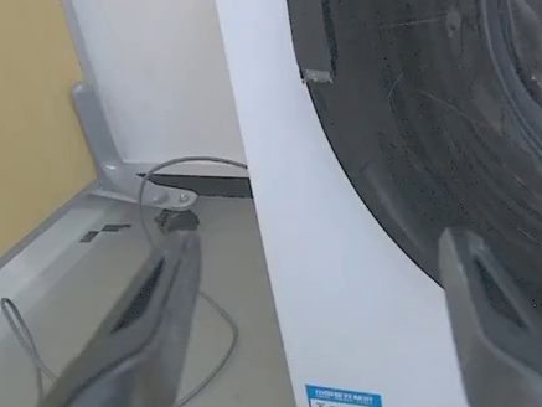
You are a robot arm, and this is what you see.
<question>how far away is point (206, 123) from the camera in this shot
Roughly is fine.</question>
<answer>Around 109 cm.</answer>
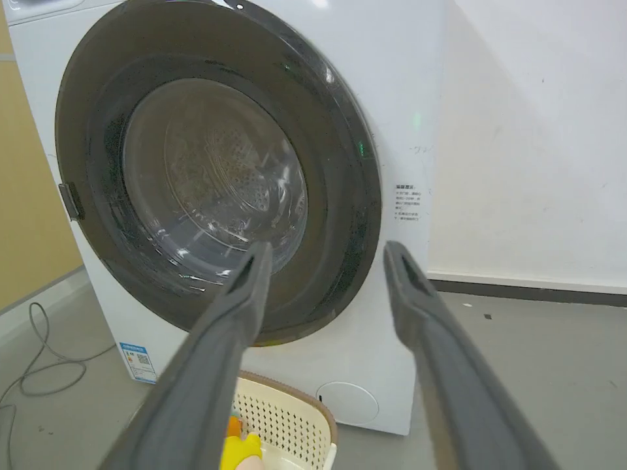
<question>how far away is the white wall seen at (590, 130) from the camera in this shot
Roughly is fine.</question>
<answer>Around 72 cm.</answer>
